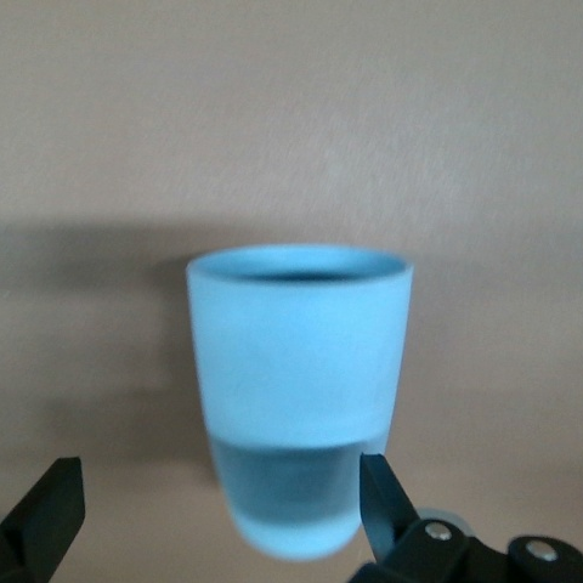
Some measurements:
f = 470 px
### Check whether the cup at (299, 366) lies right of the TCP.
A) No B) Yes
B) Yes

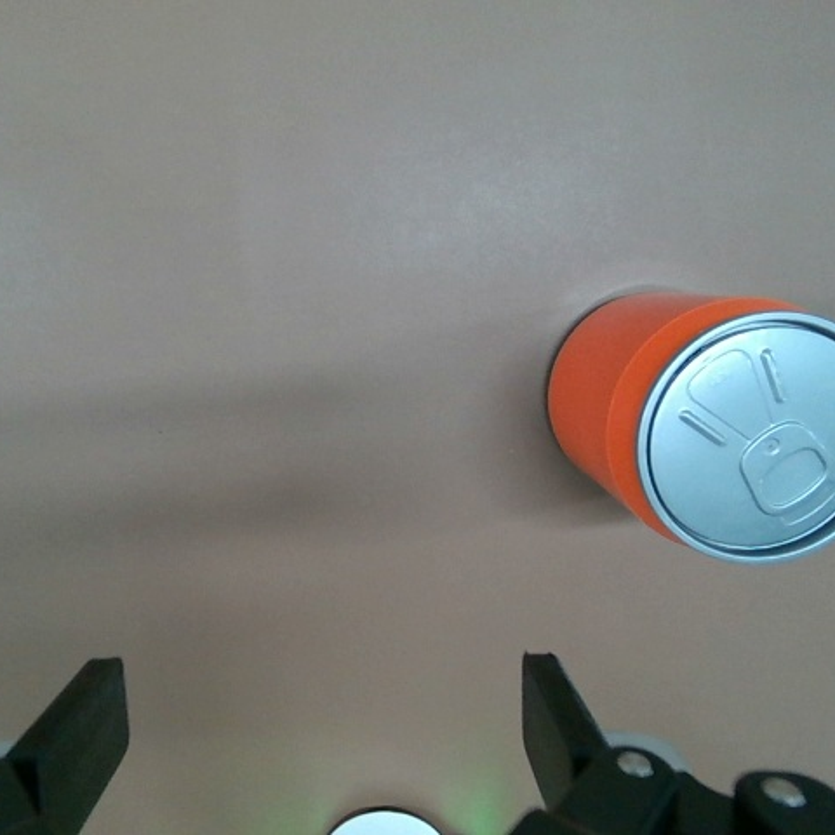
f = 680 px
### Check whether the can at (722, 437) lies right of the TCP.
A) No B) Yes
B) Yes

